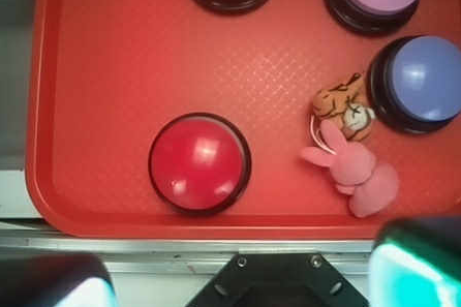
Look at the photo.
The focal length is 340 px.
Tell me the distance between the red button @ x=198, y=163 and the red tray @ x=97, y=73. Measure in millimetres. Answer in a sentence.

Measured in 3D, the distance from the red button @ x=198, y=163 to the red tray @ x=97, y=73 is 130 mm.

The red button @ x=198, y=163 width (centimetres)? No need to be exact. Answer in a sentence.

A grasp on the red button @ x=198, y=163 requires a jaw opening of about 8 cm.

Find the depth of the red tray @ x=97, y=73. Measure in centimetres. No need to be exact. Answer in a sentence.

The estimated depth of the red tray @ x=97, y=73 from the camera is 30 cm.

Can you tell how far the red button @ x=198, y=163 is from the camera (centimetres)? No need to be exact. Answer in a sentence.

From the viewpoint of this photo, the red button @ x=198, y=163 is 26 cm away.

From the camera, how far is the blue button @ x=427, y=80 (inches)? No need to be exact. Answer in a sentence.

The camera is separated from the blue button @ x=427, y=80 by 11 in.

